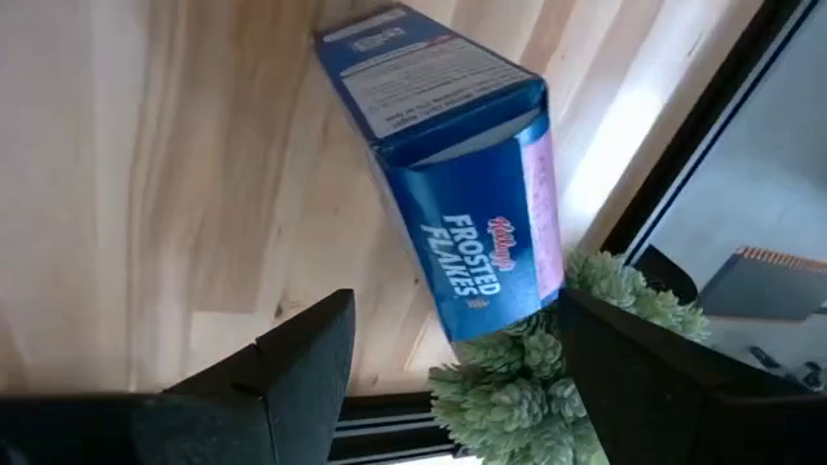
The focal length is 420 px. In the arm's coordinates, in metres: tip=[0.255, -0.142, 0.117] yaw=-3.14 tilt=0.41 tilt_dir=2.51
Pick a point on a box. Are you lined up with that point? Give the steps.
Box: at (446, 105)
Going straight down, the gripper lands at: (454, 291)
Gap right in the image ≈ -0.001 m
Gap up in the image ≈ 0.048 m
Image right, in the arm's axes = (cos(yaw), sin(yaw)) = (cos(-3.14), sin(-3.14)) = (-1.000, -0.002)
Image up, in the arm's axes = (-sin(yaw), cos(yaw)) = (0.002, -1.000)
Move = gap right × image right + gap up × image up = -0.001 × (-1.000, -0.002) + 0.048 × (0.002, -1.000) = (0.001, -0.048) m
Goal = tip + move = (0.255, -0.142) + (0.001, -0.048) = (0.256, -0.190) m
Length of the move = √(0.001² + (-0.048)²) = 0.048 m
Lined up (within 0.02 m)? 0.048 ≥ 0.02, so no
